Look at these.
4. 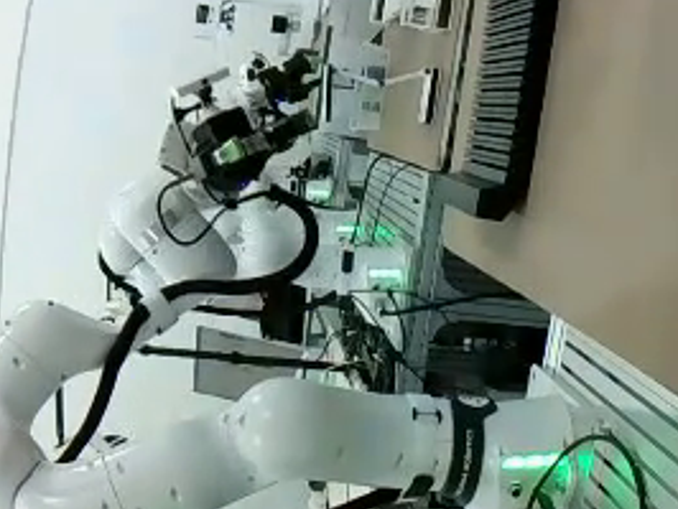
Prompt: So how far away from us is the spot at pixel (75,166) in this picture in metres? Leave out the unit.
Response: 4.9

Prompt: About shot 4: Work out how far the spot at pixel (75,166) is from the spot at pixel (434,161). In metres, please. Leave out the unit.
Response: 3.3

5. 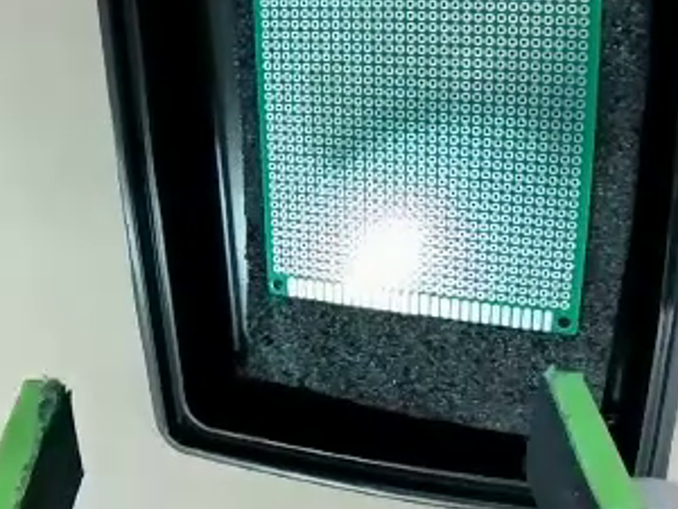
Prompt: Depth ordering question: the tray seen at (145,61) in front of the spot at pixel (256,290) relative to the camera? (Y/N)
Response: Y

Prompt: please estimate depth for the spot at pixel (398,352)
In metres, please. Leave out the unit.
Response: 0.2

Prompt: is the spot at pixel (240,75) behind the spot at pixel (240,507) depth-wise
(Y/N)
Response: N

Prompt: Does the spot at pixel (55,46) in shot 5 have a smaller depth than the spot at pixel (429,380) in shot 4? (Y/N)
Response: Y

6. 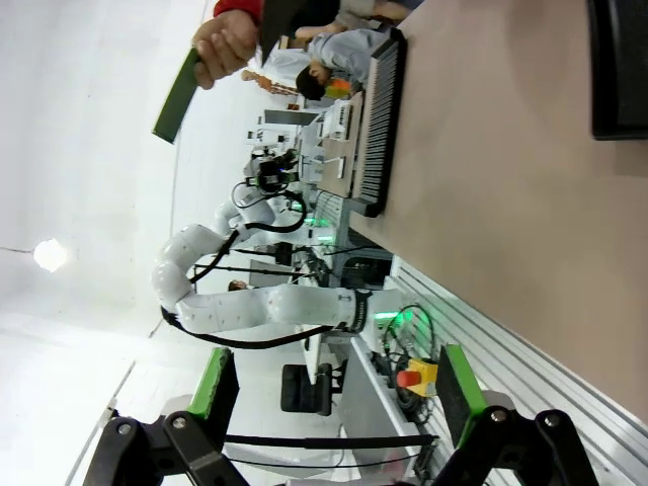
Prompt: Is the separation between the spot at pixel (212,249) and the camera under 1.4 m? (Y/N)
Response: Y

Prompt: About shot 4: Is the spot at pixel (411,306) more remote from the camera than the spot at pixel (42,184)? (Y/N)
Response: N

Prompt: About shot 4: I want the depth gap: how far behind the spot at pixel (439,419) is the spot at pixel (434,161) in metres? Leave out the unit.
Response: 1.0

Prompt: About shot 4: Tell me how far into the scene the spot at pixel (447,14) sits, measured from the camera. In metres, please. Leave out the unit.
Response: 2.1

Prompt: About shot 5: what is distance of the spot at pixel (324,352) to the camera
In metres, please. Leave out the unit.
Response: 0.2

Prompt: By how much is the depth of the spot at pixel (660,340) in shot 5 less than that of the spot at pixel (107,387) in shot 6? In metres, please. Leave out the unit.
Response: 3.0

